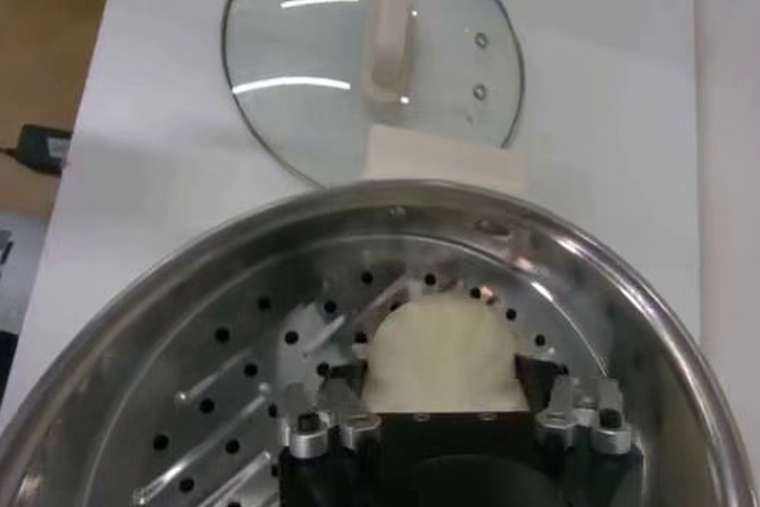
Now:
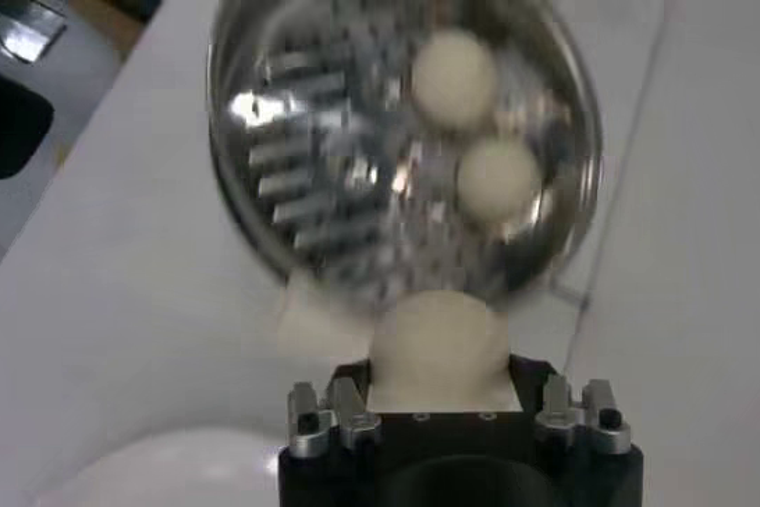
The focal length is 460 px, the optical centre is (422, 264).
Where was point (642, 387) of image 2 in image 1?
out of view
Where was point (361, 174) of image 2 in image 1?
out of view
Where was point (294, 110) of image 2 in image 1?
out of view
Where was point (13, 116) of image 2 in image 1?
out of view
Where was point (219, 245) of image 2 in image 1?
out of view
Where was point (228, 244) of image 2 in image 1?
out of view
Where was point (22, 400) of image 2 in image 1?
out of view
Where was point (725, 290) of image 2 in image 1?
out of view
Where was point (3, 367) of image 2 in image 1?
out of view
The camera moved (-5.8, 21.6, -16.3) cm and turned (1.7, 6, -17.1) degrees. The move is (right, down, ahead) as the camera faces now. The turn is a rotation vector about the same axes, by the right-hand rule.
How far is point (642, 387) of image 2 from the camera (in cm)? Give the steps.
Match in image 1: out of view, so can't triangulate
Estimated depth ≈ 49.9 cm
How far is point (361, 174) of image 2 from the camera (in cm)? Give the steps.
Match in image 1: out of view, so can't triangulate
Estimated depth ≈ 36.9 cm
